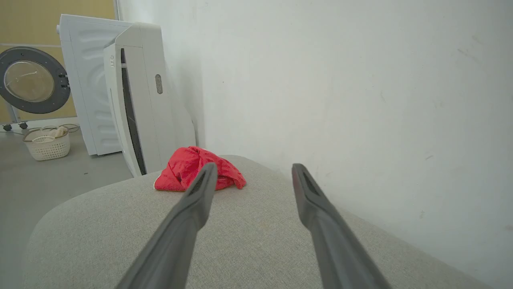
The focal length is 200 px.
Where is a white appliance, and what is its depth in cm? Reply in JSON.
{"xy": [86, 32], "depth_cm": 116.7}
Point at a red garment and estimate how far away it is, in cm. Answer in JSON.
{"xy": [189, 159], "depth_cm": 43.1}
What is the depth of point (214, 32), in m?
0.854
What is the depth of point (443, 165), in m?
0.373
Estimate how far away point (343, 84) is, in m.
0.487
